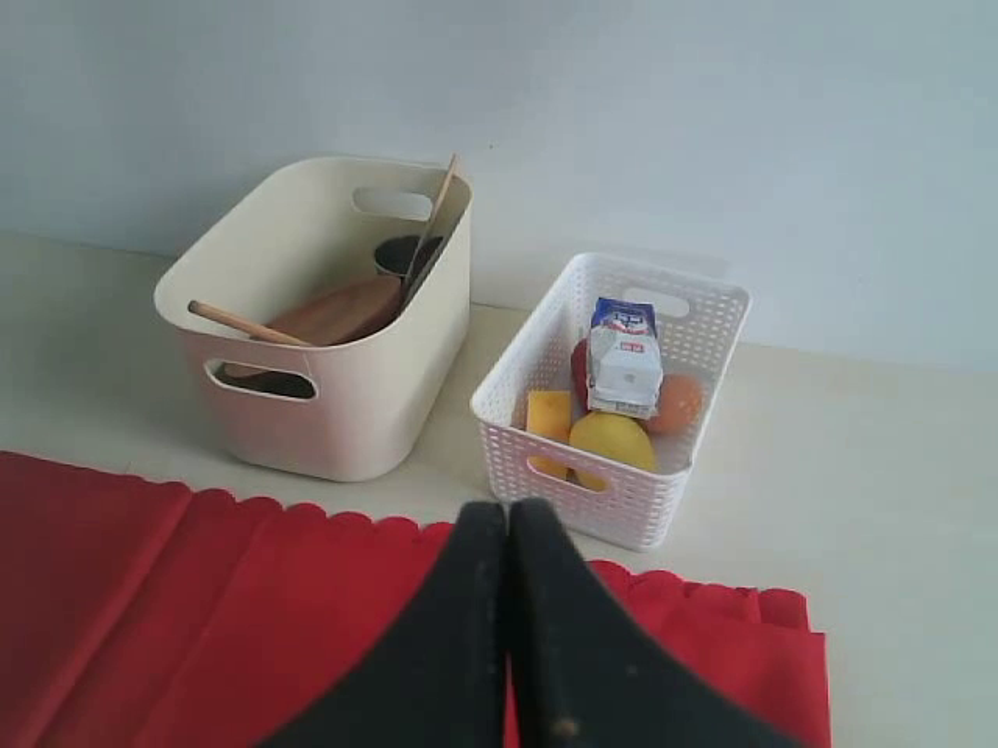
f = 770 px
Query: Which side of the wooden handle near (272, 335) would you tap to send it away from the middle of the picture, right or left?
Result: right
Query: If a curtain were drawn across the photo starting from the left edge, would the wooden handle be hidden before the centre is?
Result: yes
